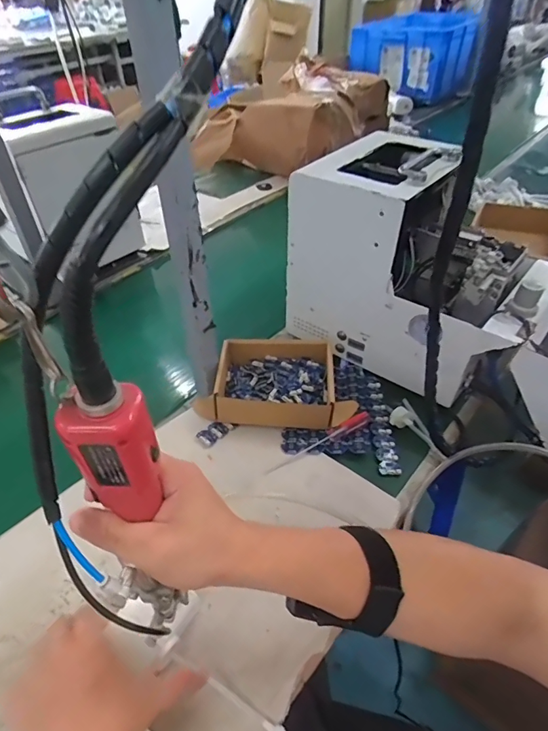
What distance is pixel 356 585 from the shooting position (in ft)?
0.97

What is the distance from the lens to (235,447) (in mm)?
594

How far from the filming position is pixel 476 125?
0.30 metres

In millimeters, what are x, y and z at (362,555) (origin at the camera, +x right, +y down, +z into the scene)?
(63, 136, 305)

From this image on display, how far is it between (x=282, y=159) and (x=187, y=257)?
2.959 ft

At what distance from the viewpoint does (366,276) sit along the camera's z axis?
615 millimetres

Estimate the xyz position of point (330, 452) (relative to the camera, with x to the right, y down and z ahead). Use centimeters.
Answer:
(7.6, 11.9, 59.2)

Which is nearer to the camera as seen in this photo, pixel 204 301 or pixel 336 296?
pixel 204 301

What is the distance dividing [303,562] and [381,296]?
1.351 feet

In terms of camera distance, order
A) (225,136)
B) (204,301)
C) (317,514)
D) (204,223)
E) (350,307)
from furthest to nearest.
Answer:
(225,136) > (204,223) > (350,307) > (204,301) > (317,514)

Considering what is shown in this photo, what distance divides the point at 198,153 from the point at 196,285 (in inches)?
37.24

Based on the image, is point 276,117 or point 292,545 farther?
point 276,117

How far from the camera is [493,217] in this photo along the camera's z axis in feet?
3.50

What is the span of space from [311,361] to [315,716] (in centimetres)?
47.2

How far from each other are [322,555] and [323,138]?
114.7 centimetres

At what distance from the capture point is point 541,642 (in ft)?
0.95

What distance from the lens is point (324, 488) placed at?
540 mm

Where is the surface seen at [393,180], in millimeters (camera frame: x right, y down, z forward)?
(150, -231, 594)

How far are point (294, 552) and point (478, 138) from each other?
0.995 feet

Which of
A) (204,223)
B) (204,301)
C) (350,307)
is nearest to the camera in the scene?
(204,301)

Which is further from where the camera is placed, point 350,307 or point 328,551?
point 350,307

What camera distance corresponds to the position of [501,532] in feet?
4.46

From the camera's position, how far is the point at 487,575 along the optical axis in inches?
12.03
